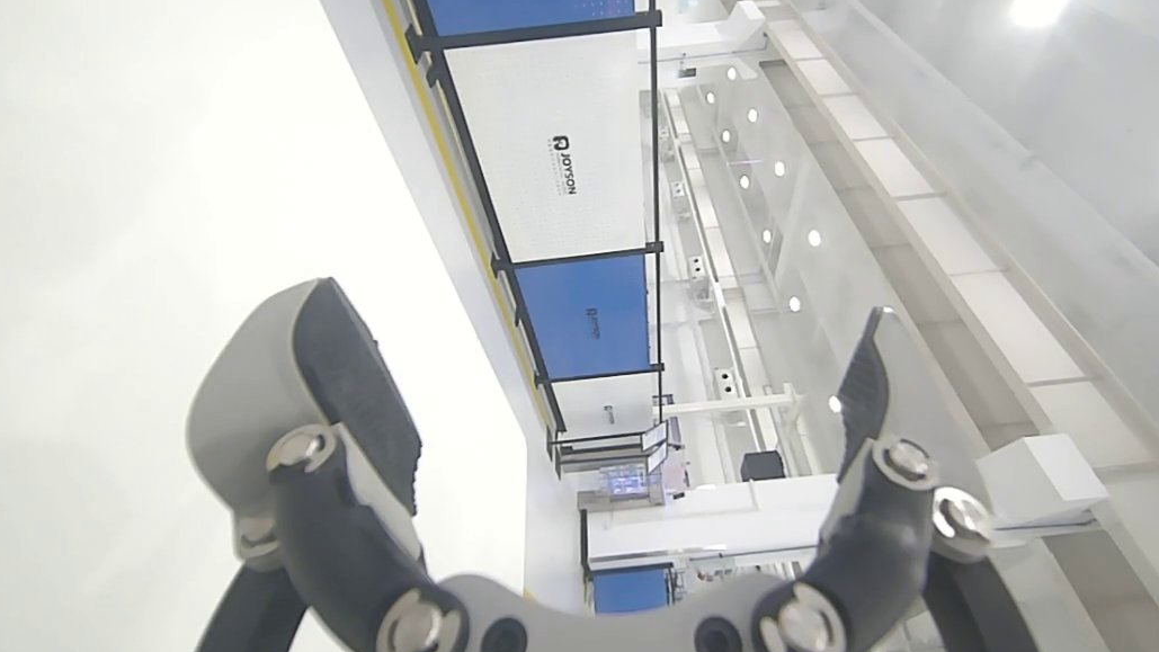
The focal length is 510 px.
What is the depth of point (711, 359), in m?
5.942
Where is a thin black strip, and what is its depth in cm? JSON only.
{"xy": [636, 20], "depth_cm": 197.4}
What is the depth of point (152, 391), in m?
0.230
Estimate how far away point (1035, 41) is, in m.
3.333
